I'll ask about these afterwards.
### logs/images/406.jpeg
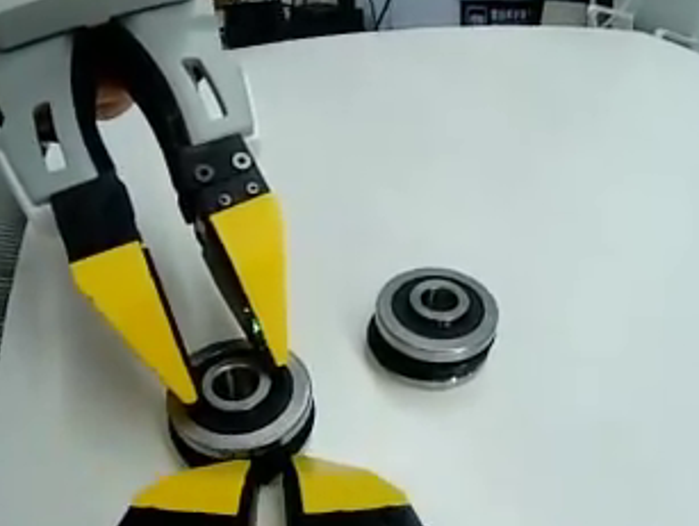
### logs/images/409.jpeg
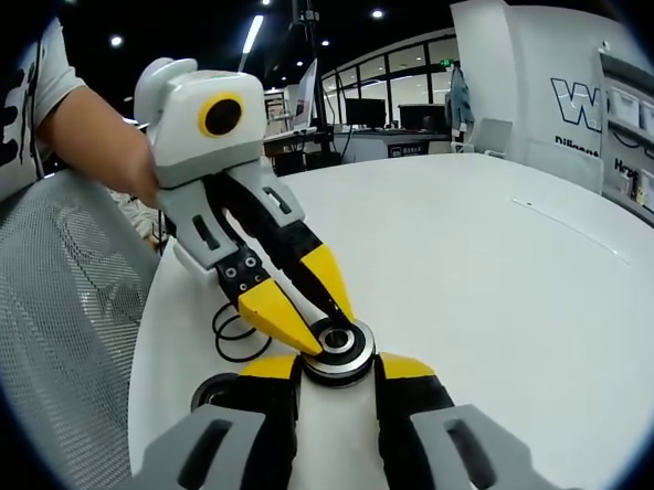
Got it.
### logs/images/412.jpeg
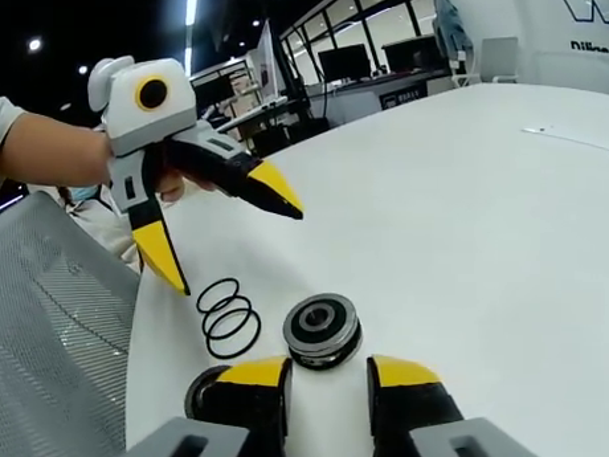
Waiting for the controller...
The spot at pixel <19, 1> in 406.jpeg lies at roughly 8.3 centimetres from the camera.
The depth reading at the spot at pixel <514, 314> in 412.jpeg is 11.6 centimetres.
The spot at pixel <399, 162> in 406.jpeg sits 29.1 centimetres from the camera.
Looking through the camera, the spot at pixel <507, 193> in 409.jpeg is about 37.3 centimetres away.
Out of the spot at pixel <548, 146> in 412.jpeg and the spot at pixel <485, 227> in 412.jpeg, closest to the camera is the spot at pixel <485, 227> in 412.jpeg.
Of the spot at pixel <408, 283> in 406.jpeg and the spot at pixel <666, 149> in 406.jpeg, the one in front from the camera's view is the spot at pixel <408, 283> in 406.jpeg.
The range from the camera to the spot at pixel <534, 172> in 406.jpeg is 28.4 centimetres.
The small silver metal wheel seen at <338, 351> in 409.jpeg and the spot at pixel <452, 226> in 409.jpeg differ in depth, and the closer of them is the small silver metal wheel seen at <338, 351> in 409.jpeg.
